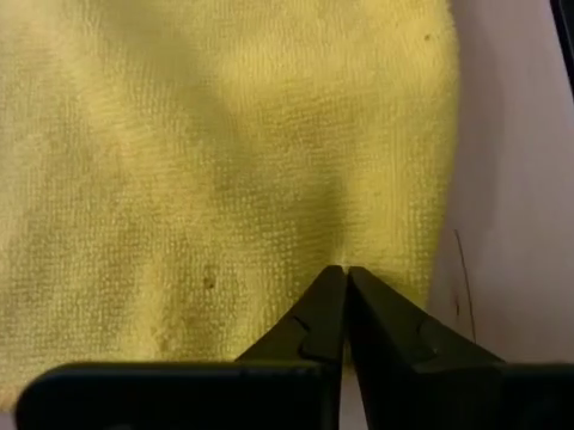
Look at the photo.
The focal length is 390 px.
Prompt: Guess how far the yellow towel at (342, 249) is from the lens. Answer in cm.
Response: The yellow towel at (342, 249) sits about 10.7 centimetres away.

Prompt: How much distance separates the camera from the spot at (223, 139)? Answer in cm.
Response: Looks like 11.1 centimetres.

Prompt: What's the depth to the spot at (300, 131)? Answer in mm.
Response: The depth is 110 millimetres.

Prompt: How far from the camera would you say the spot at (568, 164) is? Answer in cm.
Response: The spot at (568, 164) sits about 10.6 centimetres away.

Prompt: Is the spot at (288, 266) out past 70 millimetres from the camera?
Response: Yes.

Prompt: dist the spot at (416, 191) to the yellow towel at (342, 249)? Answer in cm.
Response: Around 2.5 centimetres.

